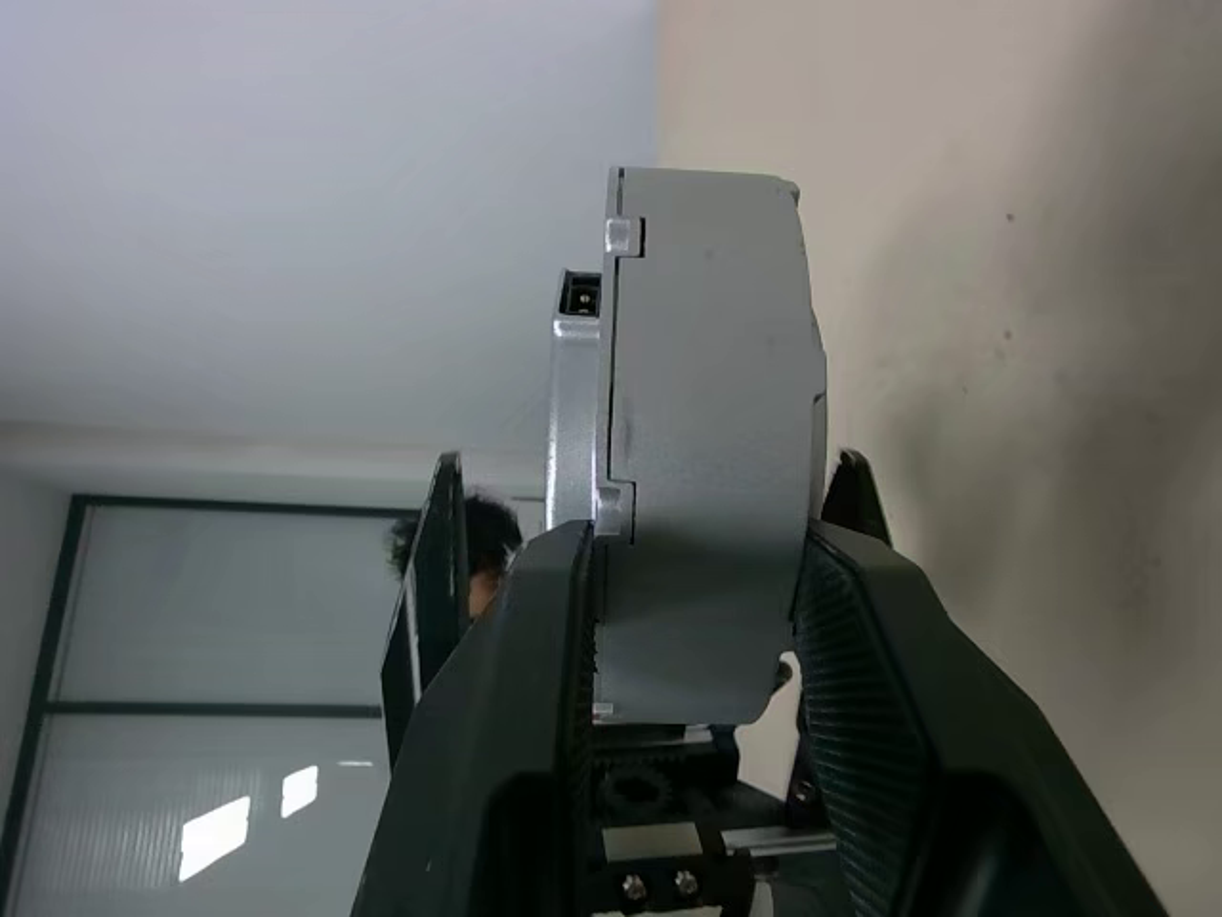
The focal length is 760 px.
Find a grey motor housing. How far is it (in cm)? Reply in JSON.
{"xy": [690, 363], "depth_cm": 9.5}
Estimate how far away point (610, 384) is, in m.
0.09
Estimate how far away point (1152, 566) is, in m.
0.15
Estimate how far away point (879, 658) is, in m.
0.07
